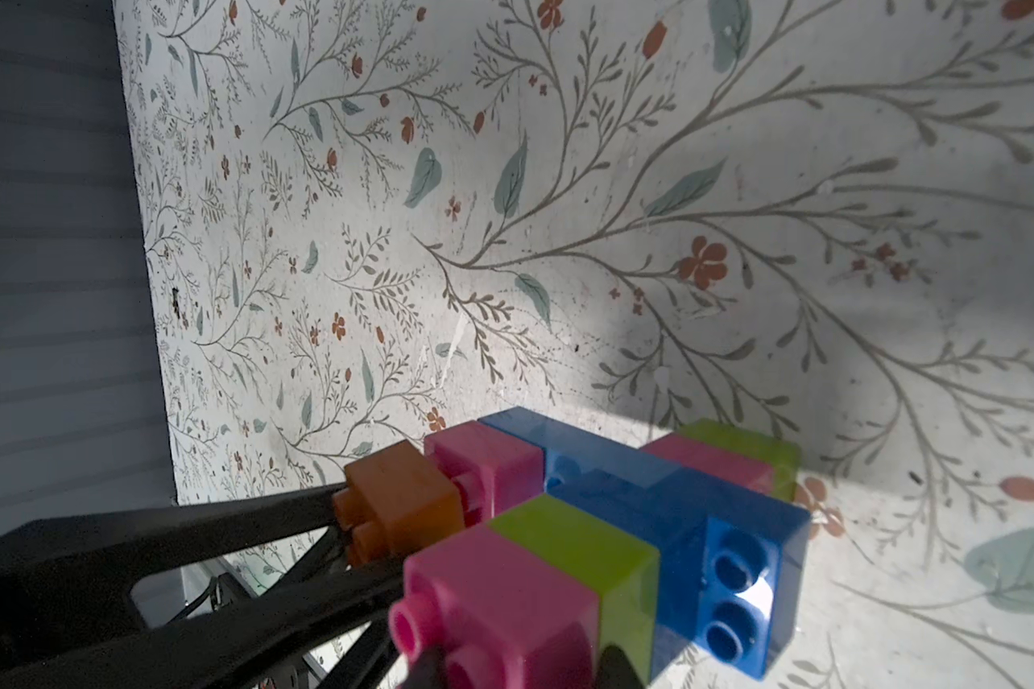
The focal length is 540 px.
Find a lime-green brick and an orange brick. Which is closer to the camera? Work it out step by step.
Lime-green brick: pixel (754, 445), depth ≈ 16.0 cm
Orange brick: pixel (399, 502), depth ≈ 13.1 cm
Depths: 13.1 < 16.0
Answer: orange brick
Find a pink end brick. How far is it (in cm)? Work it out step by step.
Pixel: (678, 448)
Edge pixels: (655, 439), (773, 482)
Apparent size = √((773 − 655)² + (482 − 439)²) = 126 px
Actual size ≈ 3.3 cm
Depth = focal length × actual size / apparent size = 540 × 3.3 / 126 = 14.1 cm
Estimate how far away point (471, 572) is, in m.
0.097
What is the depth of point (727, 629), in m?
0.117
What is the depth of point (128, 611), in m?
0.118
